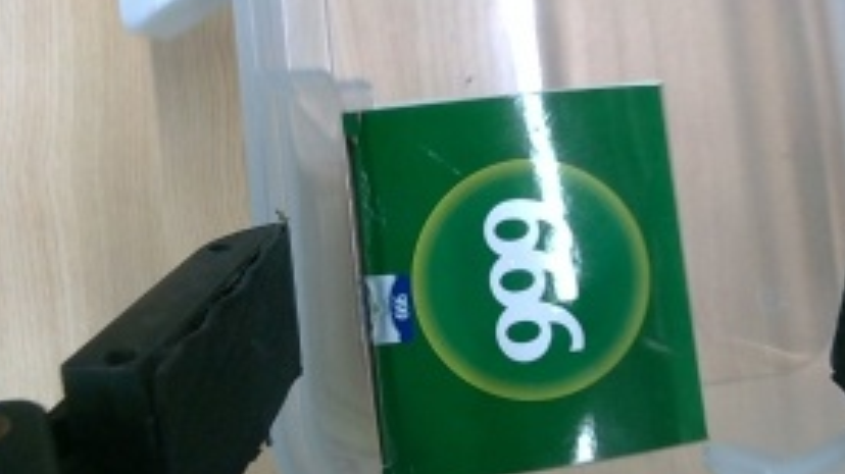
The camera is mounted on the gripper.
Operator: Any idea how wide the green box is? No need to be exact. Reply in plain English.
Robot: A grasp on the green box requires a jaw opening of about 7 cm.
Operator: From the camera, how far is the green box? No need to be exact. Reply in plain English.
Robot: Measured from the camera, the green box is 15 cm away.
